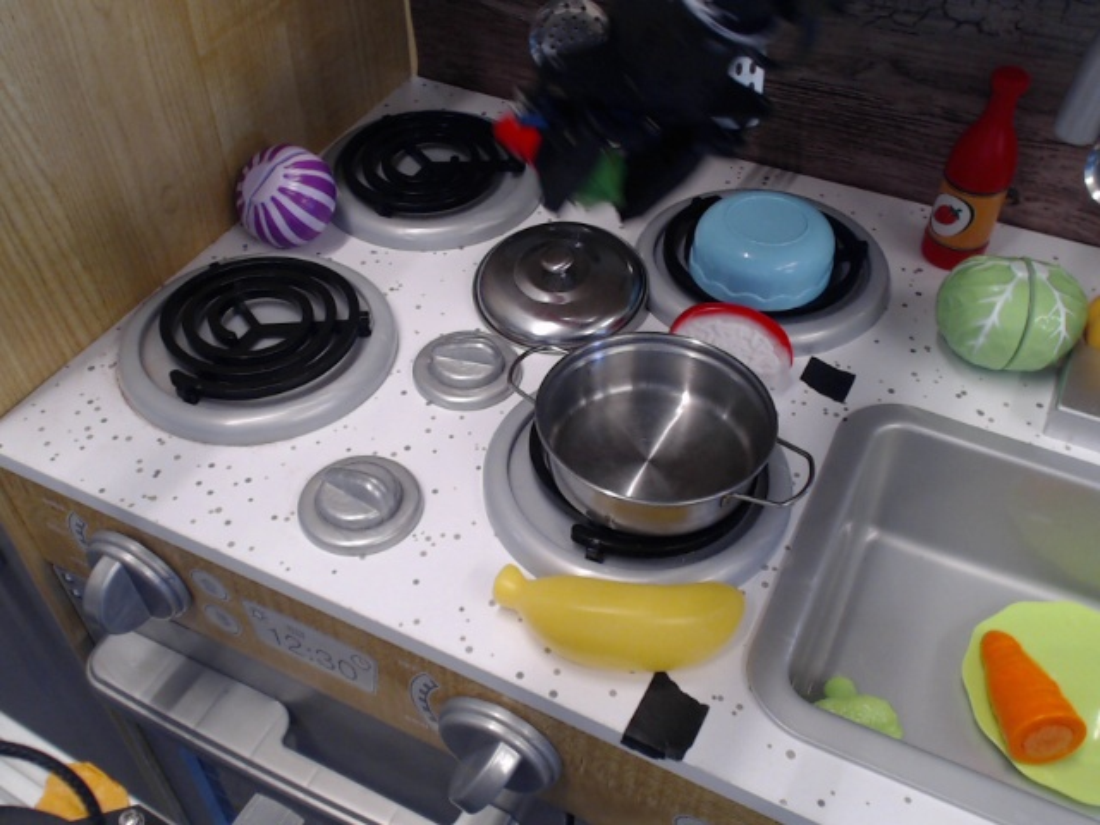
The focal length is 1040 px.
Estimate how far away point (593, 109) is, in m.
0.385
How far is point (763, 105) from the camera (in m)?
0.413
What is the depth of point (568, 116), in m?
0.388
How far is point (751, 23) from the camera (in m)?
0.350
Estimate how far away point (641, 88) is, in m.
0.376
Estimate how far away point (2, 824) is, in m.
0.261
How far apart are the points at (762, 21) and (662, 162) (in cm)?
7.8
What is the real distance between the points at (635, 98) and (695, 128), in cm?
3.9
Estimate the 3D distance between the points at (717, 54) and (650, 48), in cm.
2.4
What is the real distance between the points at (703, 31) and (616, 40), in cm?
5.4
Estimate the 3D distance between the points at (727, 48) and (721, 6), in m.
0.020
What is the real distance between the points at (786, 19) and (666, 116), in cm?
5.8
